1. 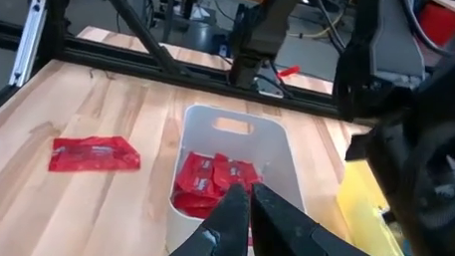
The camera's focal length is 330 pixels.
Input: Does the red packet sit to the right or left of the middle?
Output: left
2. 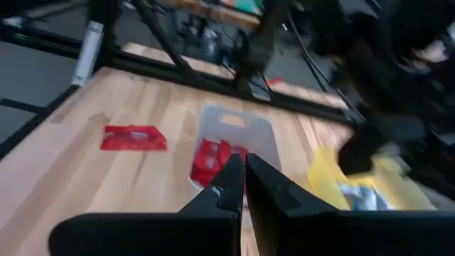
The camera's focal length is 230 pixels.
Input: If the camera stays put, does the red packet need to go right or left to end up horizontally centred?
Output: right
